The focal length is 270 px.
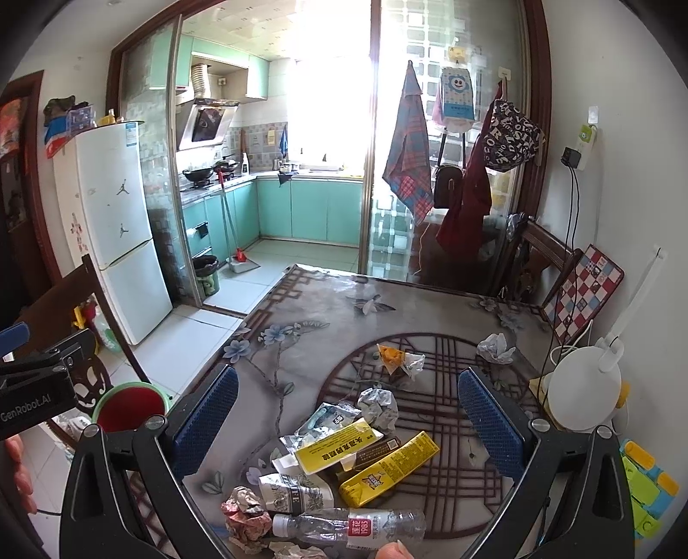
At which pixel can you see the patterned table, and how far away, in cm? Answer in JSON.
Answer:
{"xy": [310, 327], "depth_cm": 58.5}

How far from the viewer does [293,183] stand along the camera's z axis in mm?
2614

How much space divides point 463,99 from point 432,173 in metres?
0.358

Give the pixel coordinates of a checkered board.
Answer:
(580, 295)

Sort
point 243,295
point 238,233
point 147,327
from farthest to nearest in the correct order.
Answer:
point 238,233, point 243,295, point 147,327

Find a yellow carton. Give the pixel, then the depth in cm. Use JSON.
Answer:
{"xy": [389, 468], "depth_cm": 26.9}

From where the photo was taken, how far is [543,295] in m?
0.764

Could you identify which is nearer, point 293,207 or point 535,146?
point 535,146

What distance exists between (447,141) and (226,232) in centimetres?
200.6

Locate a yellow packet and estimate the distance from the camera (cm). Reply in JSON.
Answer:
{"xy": [339, 445], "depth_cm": 30.6}

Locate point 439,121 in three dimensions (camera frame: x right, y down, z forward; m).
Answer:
(0.384, -0.686, 0.876)

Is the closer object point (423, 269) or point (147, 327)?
point (423, 269)

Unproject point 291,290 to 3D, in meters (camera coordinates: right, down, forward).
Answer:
(-0.145, -0.001, 0.713)

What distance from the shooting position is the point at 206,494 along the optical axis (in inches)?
9.91

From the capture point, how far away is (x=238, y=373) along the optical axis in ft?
1.507

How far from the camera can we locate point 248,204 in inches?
102.95

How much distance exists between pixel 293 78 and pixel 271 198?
5.304 ft

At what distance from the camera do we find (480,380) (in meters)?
0.092

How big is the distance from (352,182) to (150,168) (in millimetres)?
1852

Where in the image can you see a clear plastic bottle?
(348, 527)

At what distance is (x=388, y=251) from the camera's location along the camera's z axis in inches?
51.56

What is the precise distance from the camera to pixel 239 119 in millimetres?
2770

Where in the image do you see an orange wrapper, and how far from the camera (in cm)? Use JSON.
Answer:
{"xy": [394, 356], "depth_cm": 47.3}
